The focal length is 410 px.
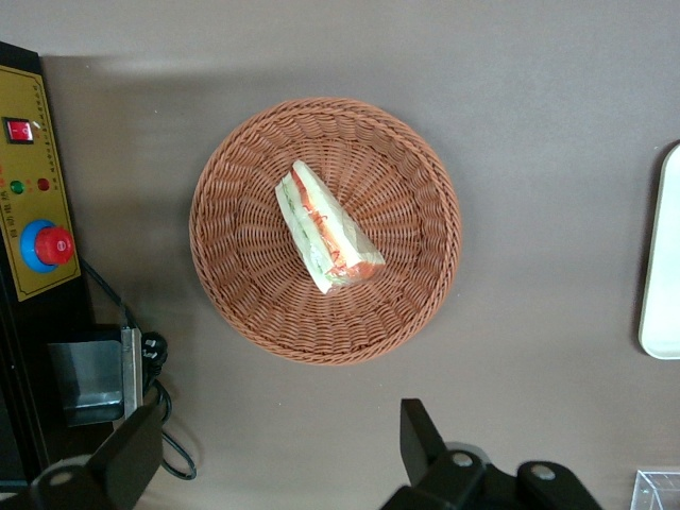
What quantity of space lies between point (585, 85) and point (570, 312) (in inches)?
10.35

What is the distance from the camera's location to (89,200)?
0.501 m

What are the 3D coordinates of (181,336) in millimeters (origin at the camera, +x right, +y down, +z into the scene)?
(-214, 100, 543)

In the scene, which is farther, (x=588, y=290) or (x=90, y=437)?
(x=90, y=437)

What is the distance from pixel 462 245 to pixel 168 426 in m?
0.475

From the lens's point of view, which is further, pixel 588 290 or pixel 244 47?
pixel 588 290

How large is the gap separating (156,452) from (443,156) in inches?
16.34

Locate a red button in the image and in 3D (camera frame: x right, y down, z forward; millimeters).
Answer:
(56,247), at (-317, -15, 454)

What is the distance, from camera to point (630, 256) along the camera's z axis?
1.595 ft

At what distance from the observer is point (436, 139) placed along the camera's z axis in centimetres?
46.3

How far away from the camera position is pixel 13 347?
0.413 metres

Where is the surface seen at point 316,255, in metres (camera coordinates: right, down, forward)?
(-0.025, -0.005, 0.380)

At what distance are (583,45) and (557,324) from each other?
1.043 ft

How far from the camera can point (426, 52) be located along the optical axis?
0.440 metres

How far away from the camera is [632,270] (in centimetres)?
49.1

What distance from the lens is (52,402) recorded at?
47.0 cm

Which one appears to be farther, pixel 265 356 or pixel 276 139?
pixel 265 356

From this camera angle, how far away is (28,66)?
436mm
